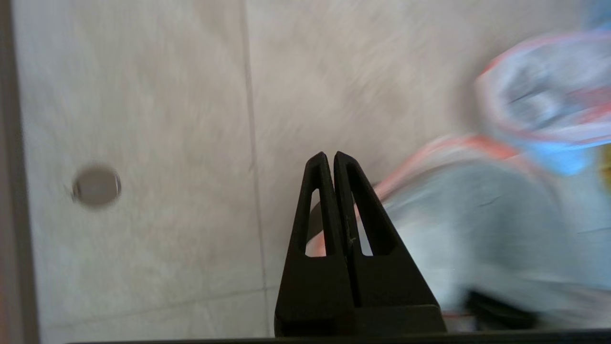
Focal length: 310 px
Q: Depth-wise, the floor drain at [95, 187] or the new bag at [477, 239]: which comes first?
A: new bag
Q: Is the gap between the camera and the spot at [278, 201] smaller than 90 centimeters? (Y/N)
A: Y
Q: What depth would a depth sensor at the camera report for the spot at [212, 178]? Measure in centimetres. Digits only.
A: 48.1
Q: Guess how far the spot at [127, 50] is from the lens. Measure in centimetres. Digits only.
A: 45.3
